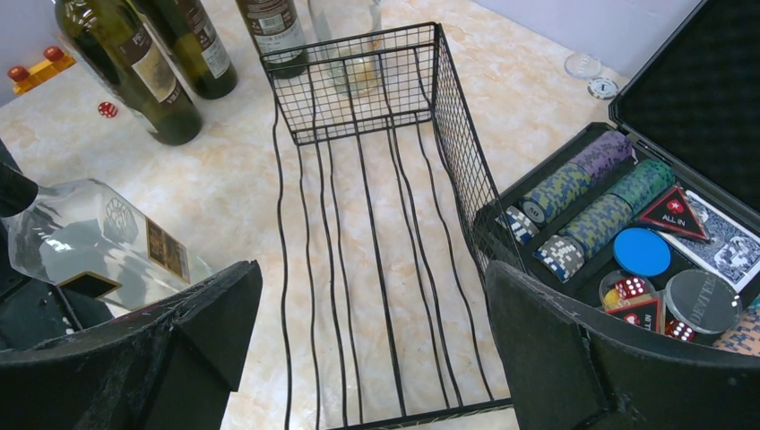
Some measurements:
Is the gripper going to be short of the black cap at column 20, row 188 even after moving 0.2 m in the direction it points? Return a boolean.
False

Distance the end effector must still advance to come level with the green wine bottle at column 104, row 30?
0.333 m or so.

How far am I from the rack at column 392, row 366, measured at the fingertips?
Something like 0.282 m.

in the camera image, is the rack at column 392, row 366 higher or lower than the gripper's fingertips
The rack at column 392, row 366 is lower in the camera image.

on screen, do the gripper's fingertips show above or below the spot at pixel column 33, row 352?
The gripper's fingertips appear above the spot at pixel column 33, row 352 in the photo.

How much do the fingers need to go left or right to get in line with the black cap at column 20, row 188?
0.226 m left or so.

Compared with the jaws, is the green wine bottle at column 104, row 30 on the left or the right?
Hmm, left.

